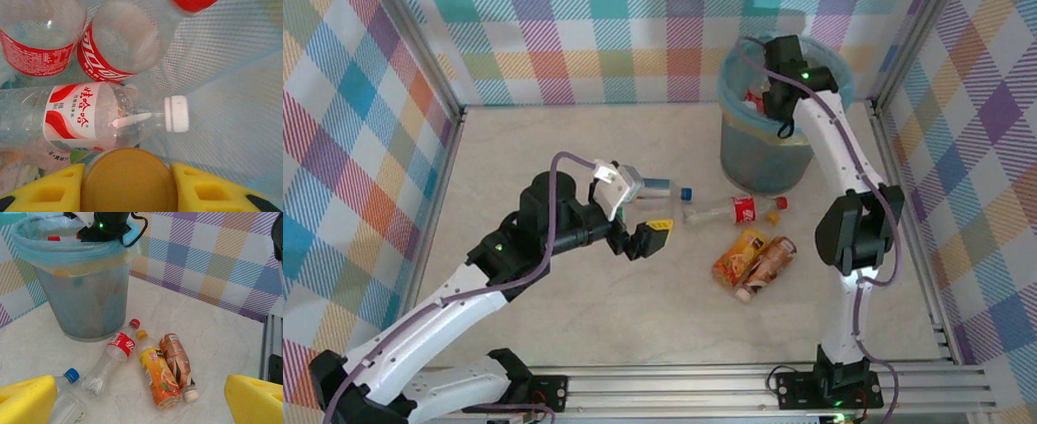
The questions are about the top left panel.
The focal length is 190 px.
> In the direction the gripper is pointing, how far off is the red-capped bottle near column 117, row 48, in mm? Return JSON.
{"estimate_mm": 72}
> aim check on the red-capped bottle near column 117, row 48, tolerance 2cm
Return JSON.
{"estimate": false}
